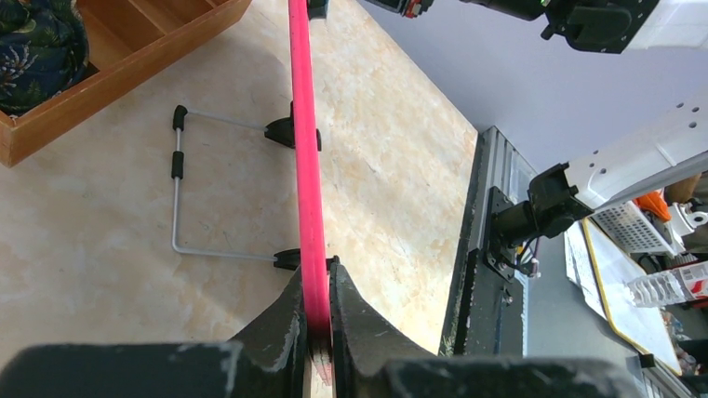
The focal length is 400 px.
Left/right offset of the wooden tray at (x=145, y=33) with respect to the end effector? 0.168 meters to the left
Left/right offset of the cloth at (x=8, y=44) with respect to the end effector? 0.207 meters to the left
How far does the wooden tray lie from the point of view of this shot? approx. 0.379 meters
Please estimate how far the cloth at (x=8, y=44) lies ahead of the gripper tips along its pointing axis. approx. 0.178 meters
